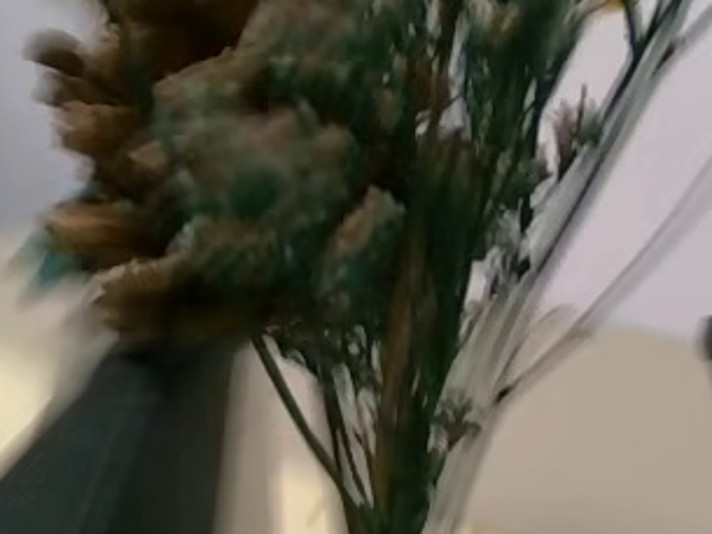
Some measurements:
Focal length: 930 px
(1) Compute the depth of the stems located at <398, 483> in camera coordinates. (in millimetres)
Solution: I'd say 122 millimetres.
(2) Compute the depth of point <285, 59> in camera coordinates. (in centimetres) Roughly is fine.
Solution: It's about 9 centimetres away.
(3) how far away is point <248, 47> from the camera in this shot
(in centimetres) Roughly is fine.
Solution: It's 9 centimetres away.
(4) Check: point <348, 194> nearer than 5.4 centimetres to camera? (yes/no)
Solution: No.
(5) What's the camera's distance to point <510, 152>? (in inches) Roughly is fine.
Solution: Depth: 4 inches.
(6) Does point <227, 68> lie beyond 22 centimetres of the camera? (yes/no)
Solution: No.
